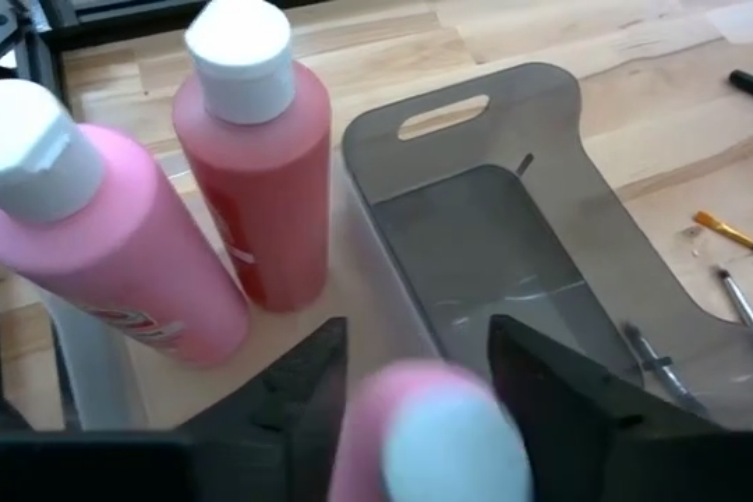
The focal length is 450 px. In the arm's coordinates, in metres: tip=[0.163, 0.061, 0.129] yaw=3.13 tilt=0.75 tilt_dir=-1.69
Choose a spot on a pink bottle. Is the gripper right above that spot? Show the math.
Pink bottle: at (437, 432)
Where the gripper would land: (370, 394)
Error right in the picture ≈ 0.000 m
Error up in the picture ≈ -0.023 m
Picture right, in the arm's axes = (cos(yaw), sin(yaw)) = (cos(3.13), sin(3.13)) = (-1.000, 0.012)
Picture up, in the arm's axes = (-sin(yaw), cos(yaw)) = (-0.012, -1.000)
Move = error right × picture right + error up × picture up = 0.000 × (-1.000, 0.012) + (-0.023) × (-0.012, -1.000) = (0.000, 0.023) m
Goal = tip + move = (0.163, 0.061) + (0.000, 0.023) = (0.163, 0.084) m
Distance to move = √(0.000² + 0.023²) = 0.023 m
Lined up (within 0.02 m)? 0.023 ≥ 0.02, so no
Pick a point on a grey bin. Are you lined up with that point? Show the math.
Grey bin: at (541, 279)
Where the gripper would land: (370, 394)
Error right in the picture ≈ 0.108 m
Error up in the picture ≈ 0.070 m
Picture right, in the arm's axes = (cos(yaw), sin(yaw)) = (cos(3.13), sin(3.13)) = (-1.000, 0.012)
Picture up, in the arm's axes = (-sin(yaw), cos(yaw)) = (-0.012, -1.000)
Move = error right × picture right + error up × picture up = 0.108 × (-1.000, 0.012) + 0.070 × (-0.012, -1.000) = (-0.109, -0.069) m
Goal = tip + move = (0.163, 0.061) + (-0.109, -0.069) = (0.054, -0.008) m
Distance to move = √((-0.109)² + (-0.069)²) = 0.129 m
Lined up (within 0.02 m)? 0.129 ≥ 0.02, so no
